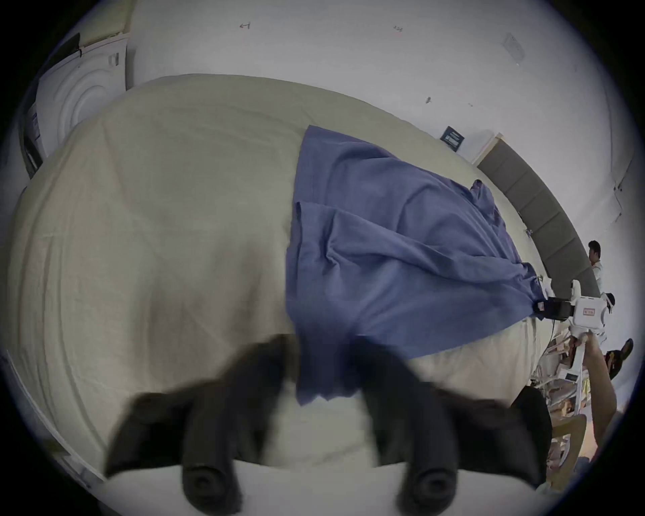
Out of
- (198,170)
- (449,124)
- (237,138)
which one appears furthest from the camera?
(449,124)

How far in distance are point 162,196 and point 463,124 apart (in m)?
1.447

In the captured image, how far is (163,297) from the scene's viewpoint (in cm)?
9.8

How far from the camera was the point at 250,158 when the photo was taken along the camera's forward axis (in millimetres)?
188

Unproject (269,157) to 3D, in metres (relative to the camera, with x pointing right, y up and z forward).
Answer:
(-0.063, 0.120, 0.199)

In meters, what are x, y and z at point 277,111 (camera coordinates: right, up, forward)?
(-0.088, 0.287, 0.292)

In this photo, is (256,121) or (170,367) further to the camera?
(256,121)

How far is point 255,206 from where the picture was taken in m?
0.156

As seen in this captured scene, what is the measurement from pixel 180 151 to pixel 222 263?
0.171 metres

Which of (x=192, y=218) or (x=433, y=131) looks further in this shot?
(x=433, y=131)

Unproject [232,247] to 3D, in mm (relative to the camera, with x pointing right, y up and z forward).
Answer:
(-67, 8, 131)

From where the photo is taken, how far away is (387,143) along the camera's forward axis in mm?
371

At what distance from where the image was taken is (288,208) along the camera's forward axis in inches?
6.56

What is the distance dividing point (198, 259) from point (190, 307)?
36 millimetres

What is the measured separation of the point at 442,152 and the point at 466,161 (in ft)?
1.297

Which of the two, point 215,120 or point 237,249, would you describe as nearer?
point 237,249

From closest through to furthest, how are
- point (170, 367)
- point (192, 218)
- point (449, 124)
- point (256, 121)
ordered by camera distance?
point (170, 367) < point (192, 218) < point (256, 121) < point (449, 124)

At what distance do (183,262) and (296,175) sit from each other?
141mm

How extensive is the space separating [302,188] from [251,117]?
0.203 meters

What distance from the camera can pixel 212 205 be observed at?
142 mm

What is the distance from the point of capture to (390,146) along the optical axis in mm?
365

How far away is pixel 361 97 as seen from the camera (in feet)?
2.330

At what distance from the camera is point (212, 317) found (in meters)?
0.105
